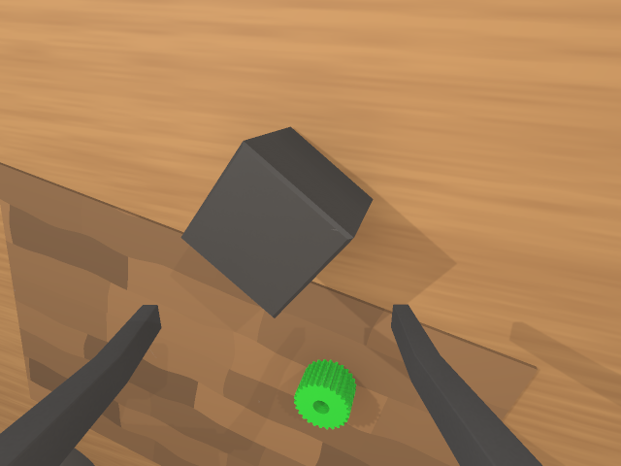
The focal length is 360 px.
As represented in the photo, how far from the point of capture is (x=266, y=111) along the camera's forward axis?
178mm

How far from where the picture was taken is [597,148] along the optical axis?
0.144 metres

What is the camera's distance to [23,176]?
0.790 feet

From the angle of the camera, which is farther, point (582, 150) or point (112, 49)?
point (112, 49)

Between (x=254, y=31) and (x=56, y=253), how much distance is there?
8.35 inches

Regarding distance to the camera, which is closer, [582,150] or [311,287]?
[582,150]

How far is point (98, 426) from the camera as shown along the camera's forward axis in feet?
1.081

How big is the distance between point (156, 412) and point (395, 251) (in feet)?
0.798

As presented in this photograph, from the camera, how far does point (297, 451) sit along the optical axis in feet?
0.856

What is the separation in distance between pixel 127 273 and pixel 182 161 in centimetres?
9.6

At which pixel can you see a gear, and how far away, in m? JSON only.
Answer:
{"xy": [328, 389], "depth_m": 0.202}

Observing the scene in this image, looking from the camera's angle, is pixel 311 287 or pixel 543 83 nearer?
pixel 543 83

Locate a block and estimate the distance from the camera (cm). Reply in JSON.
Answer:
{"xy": [277, 217], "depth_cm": 13.7}

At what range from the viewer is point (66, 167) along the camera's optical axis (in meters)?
0.230

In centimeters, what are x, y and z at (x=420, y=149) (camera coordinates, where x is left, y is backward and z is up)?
(-5.0, -16.4, 3.8)

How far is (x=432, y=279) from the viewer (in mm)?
185

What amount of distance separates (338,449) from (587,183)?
21.8cm

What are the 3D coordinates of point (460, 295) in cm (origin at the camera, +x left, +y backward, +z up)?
(-7.6, -18.4, -3.2)

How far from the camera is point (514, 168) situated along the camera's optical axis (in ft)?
0.510
